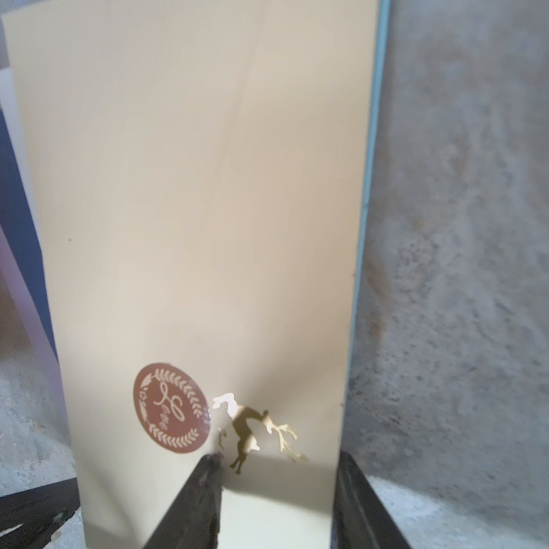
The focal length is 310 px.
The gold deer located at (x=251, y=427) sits 1.4cm from the gripper's fingertips.
